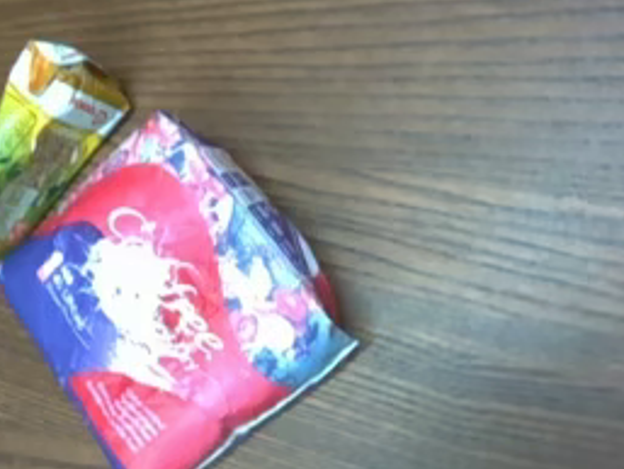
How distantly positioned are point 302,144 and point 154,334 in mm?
122

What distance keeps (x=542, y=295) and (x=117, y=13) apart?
0.256 meters

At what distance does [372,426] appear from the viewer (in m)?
0.365

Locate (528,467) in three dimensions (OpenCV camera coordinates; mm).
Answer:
(87, 97, 349)

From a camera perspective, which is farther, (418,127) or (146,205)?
(418,127)

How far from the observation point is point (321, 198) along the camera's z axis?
382 mm

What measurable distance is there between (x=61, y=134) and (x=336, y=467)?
205mm

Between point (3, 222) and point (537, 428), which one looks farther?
point (3, 222)

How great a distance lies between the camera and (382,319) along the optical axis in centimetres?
36.9

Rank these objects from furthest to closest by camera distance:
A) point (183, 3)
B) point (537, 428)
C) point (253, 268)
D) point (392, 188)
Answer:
point (183, 3), point (392, 188), point (537, 428), point (253, 268)

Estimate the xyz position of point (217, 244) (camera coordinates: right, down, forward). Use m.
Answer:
(-0.040, 0.004, 0.329)

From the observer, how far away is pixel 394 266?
371 mm

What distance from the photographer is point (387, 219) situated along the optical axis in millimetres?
374

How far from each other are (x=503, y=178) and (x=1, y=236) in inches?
9.60

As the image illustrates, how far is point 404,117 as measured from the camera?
37.7 cm

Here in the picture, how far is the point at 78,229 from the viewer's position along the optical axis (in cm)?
34.6

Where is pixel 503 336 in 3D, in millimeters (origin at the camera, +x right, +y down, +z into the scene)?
(79, 44, 357)

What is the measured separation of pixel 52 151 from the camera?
0.378 m

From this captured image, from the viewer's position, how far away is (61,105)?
0.365 m

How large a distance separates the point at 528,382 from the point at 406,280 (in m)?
0.065

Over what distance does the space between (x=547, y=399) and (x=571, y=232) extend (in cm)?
7.1

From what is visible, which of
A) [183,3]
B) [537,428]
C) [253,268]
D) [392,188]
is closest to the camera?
[253,268]
